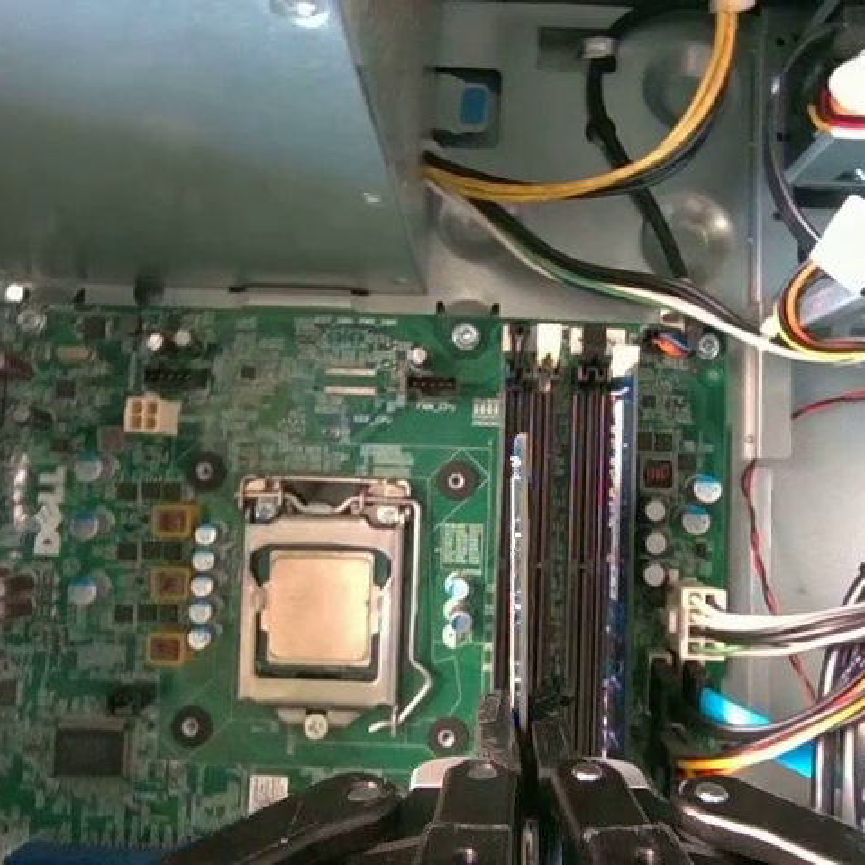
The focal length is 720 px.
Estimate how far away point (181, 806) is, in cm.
20.8
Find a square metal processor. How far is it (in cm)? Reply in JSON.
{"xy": [321, 604], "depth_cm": 20.6}
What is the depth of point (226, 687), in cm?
21.0
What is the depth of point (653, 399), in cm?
21.5
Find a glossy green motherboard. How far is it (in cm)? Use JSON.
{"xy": [103, 651], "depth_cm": 21.1}
